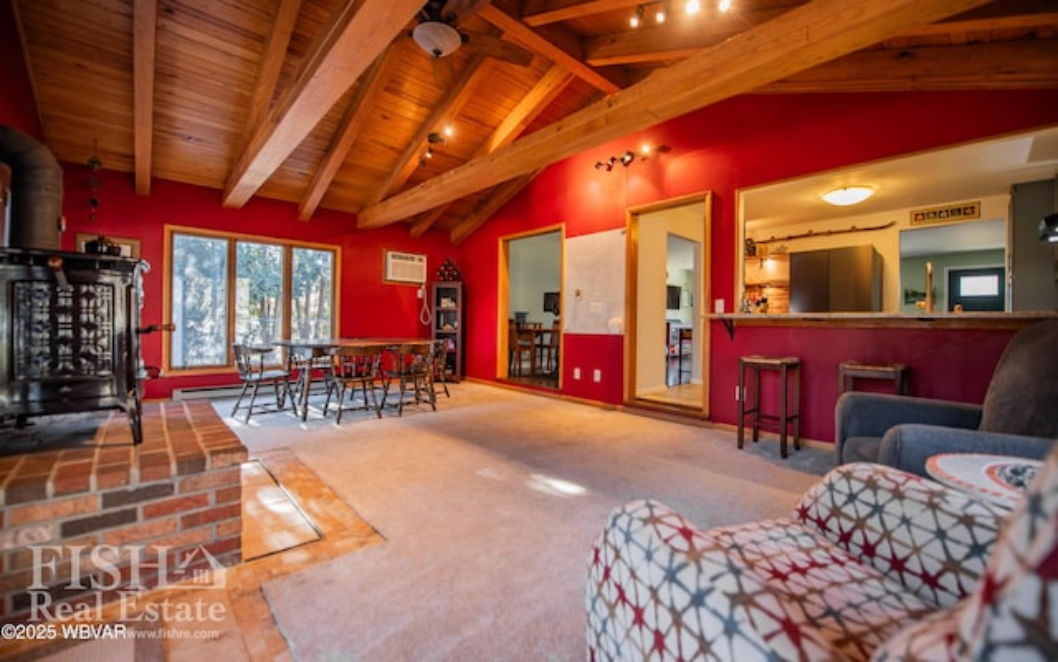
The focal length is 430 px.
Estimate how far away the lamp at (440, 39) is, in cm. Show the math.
Edge pixels: (411, 37), (462, 37)
Actual size ≈ 32.7 cm
Apparent size = 462 − 411 = 51 px
Depth = focal length × actual size ÷ apparent size = 430 × 32.7 ÷ 51 = 275.7 cm
